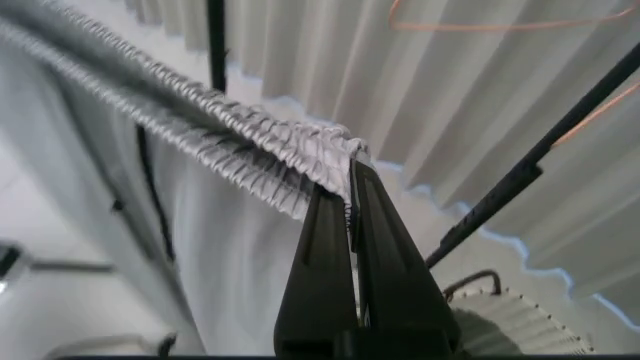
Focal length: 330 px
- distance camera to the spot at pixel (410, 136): 135 cm
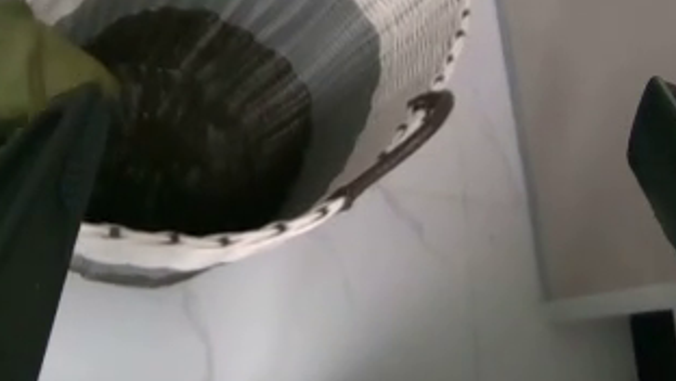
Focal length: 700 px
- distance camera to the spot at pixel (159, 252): 53 cm
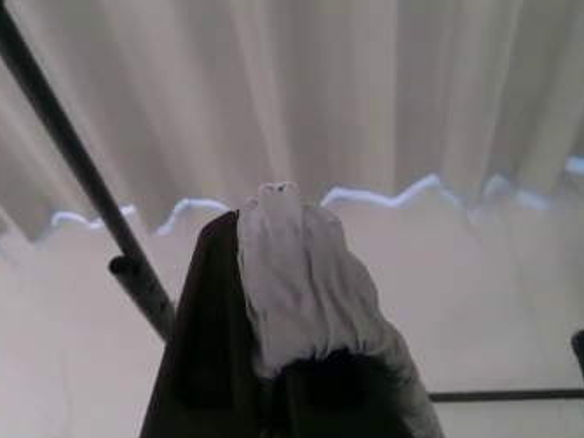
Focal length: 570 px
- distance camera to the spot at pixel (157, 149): 137 cm
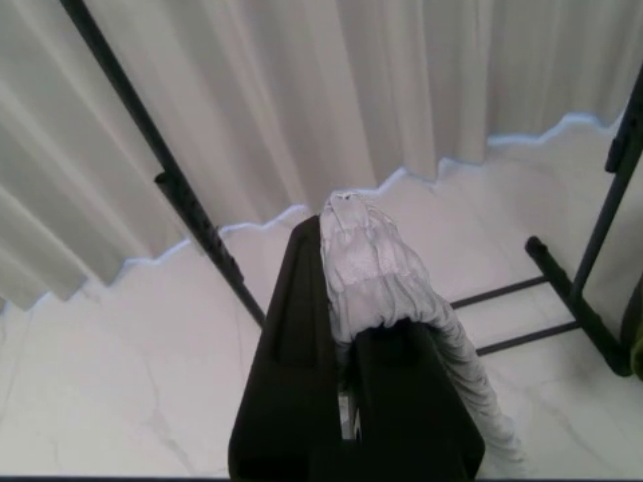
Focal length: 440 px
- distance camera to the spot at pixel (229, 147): 131 cm
